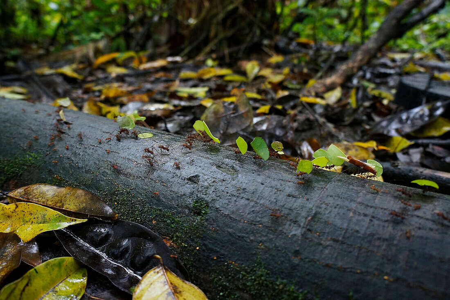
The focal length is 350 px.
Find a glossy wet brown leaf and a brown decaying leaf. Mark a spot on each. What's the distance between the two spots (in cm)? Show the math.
Glossy wet brown leaf: pixel (119, 251), depth ~ 23.5 cm
Brown decaying leaf: pixel (64, 200), depth ~ 25.4 cm
Offset in the image plane ~ 5.5 cm
Depth offset = 25.4 - 23.5 = 1.9 cm
Straight-line distance = sqrt(offset in the image plane**2 + depth offset**2) = sqrt(5.5**2 + 1.9**2) = 5.8 cm
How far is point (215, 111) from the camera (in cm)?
35.0
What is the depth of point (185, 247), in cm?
22.7
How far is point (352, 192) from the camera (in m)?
0.22
